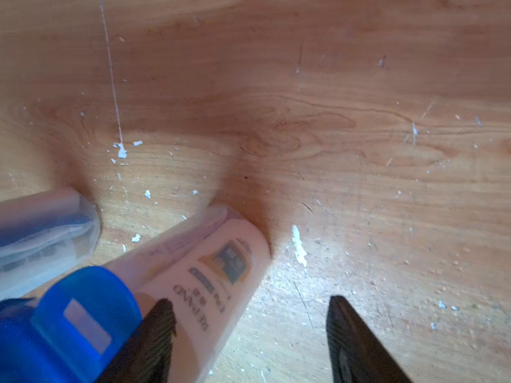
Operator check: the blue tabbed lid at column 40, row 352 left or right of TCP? left
